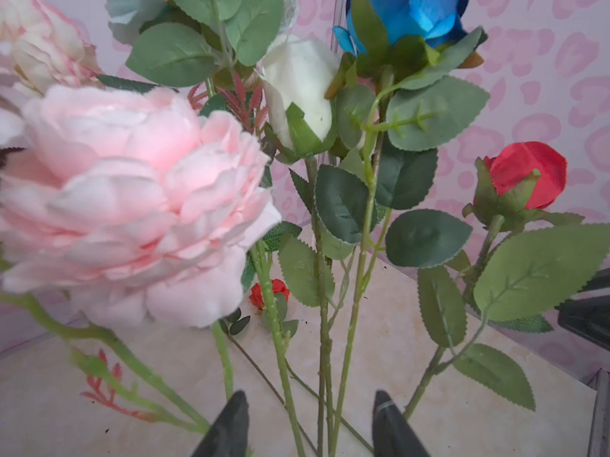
**Question:** If I'm looking through this camera, how far away is the spot at <447, 308>? Roughly is fine.
**Answer:** 17 centimetres

**Question:** Estimate the distance from the camera to the spot at <384, 185>. Roughly is fine.
**Answer:** 15 centimetres

**Question:** Tell me how far it is between the big pink peony seen at <133, 202> and the white bud seen at <298, 91>. Roughly is fine.
**Answer:** 11 centimetres

**Question:** Checking: how far is the big pink peony seen at <133, 202> from my camera right now? Roughly is fine.
**Answer:** 7 centimetres

**Question:** Which one is less deep in the scene, the white bud seen at <298, 91> or the spot at <254, 233>?
**Answer:** The spot at <254, 233>

**Question:** depth of the spot at <134, 26>
Roughly is fine.
**Answer:** 15 centimetres

**Question:** For this image, determine the depth of the spot at <55, 454>. Roughly is fine.
**Answer:** 38 centimetres

